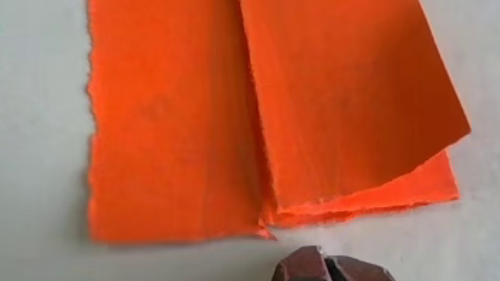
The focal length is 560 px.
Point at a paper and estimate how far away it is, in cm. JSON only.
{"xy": [272, 91], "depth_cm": 11.4}
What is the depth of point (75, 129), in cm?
12.2
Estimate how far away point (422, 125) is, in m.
0.11
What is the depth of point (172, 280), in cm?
10.8
